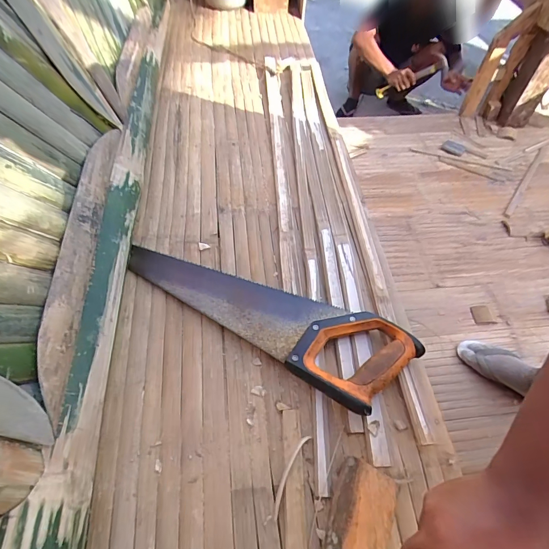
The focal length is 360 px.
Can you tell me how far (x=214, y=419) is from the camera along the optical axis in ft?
1.57

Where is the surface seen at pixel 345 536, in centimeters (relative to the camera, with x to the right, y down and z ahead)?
(7.2, 26.3, 36.7)

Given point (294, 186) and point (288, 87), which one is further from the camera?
point (288, 87)

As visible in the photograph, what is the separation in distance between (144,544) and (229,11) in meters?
1.26

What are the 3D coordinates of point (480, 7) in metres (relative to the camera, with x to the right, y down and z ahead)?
(0.958, -1.246, 1.698)

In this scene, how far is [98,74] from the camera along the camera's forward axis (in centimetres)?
59.5

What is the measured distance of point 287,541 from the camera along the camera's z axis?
0.39 metres

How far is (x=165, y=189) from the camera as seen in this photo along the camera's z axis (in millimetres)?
716

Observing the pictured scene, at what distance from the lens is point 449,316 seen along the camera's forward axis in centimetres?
110.0

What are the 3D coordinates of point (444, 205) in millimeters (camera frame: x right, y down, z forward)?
(639, -262, 1372)

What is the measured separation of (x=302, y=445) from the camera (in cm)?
44.8

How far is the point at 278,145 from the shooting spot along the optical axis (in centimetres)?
78.1

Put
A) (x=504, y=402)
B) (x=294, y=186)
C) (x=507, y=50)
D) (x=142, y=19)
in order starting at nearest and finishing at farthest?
(x=294, y=186) → (x=142, y=19) → (x=504, y=402) → (x=507, y=50)

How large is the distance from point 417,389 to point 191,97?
0.82 meters

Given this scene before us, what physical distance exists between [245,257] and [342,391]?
273 millimetres

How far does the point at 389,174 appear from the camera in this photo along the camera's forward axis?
57.81 inches

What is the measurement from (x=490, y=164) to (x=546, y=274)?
0.56m

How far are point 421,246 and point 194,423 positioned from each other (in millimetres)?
1032

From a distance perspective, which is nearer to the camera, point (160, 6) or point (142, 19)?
point (142, 19)

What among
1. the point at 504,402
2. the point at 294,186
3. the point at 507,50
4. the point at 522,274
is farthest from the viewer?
the point at 507,50

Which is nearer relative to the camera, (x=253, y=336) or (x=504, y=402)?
(x=253, y=336)

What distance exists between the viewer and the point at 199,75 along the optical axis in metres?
0.93

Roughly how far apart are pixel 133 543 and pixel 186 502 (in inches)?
2.57
